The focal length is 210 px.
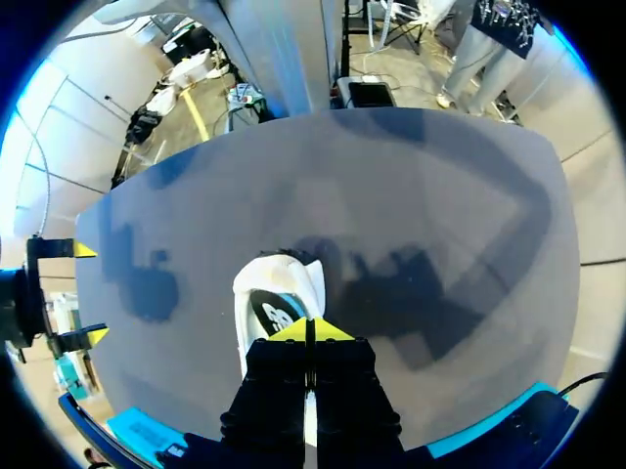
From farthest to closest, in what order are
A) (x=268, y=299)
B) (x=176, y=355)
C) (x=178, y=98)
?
(x=178, y=98) → (x=176, y=355) → (x=268, y=299)

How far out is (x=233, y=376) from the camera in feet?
0.858

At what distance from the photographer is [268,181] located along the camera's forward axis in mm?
294

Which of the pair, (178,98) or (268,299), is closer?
(268,299)

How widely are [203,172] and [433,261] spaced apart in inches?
15.43

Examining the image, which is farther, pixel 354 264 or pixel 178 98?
pixel 178 98

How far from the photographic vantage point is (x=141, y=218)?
0.326 meters

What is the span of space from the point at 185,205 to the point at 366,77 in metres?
0.990

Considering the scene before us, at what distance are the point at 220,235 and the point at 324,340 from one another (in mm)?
256

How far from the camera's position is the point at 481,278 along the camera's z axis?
23.5 cm

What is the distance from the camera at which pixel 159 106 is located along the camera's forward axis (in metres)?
1.289

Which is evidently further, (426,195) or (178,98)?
(178,98)

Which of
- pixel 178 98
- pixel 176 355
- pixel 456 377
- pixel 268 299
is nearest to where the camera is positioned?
pixel 268 299

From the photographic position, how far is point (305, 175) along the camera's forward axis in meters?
0.288

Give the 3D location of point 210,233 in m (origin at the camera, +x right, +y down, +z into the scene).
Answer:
(-0.157, -0.010, 0.296)

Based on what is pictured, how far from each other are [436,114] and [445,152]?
0.284ft

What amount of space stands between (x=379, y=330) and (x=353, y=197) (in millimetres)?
185

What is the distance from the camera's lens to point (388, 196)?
27.0 centimetres

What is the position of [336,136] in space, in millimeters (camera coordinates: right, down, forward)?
(39, -160, 291)

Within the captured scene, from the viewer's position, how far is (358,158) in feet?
0.925

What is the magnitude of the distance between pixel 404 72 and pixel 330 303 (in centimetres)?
180.4

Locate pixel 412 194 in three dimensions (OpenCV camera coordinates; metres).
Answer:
(0.144, -0.063, 0.265)

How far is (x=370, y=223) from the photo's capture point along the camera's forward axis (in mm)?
268
